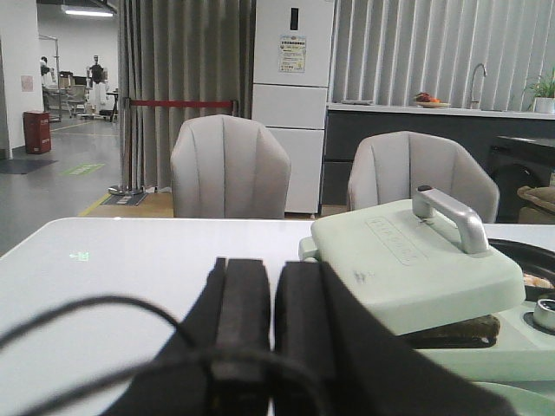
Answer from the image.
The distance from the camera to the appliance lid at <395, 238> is 0.488m.
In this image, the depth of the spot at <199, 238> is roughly 0.801m.
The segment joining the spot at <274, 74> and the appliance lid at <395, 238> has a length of 2.887m.
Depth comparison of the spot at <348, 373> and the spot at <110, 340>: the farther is the spot at <110, 340>.
